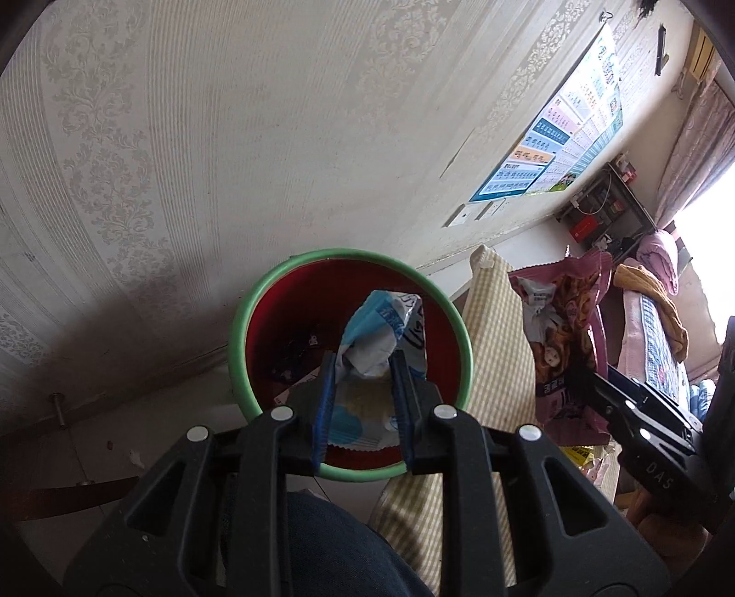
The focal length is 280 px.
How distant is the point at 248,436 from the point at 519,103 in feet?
1.811

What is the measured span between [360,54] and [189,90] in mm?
147

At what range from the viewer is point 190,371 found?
0.552 m

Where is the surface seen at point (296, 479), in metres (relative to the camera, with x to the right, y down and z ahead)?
(-0.167, 0.461, 0.553)

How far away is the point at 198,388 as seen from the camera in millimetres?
573

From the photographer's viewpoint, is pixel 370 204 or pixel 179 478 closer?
pixel 179 478

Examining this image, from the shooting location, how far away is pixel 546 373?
5.46 inches

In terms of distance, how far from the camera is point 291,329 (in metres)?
0.399

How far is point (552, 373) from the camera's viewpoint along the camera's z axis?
136 millimetres

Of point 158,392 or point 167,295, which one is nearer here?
point 167,295

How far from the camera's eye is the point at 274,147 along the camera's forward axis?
0.784ft

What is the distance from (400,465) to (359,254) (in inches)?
8.89

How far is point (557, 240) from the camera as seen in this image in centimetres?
173.4

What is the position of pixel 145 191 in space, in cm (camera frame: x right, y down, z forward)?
(-19.6, -8.6, 18.4)

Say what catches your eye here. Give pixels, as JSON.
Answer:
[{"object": "blown-out window", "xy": [708, 257]}]

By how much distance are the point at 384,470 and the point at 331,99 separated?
337 millimetres

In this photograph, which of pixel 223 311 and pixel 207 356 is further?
pixel 207 356

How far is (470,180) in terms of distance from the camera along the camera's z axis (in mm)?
547
